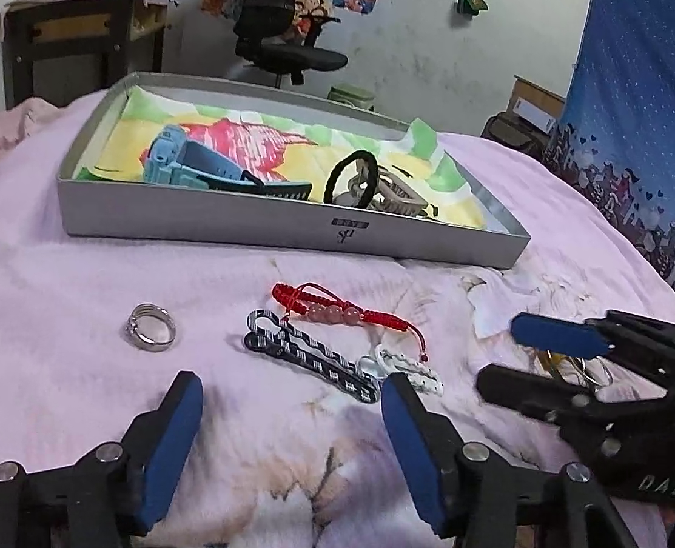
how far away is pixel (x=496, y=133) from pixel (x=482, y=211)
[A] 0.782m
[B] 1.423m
[B]
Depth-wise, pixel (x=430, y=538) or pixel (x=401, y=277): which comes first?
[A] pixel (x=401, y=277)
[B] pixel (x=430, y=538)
[B]
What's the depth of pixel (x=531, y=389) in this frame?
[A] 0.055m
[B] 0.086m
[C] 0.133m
[C]
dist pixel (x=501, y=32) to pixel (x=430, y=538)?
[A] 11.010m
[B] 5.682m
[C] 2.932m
[C]
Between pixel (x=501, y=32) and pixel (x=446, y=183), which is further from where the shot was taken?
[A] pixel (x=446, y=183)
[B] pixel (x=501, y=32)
[B]
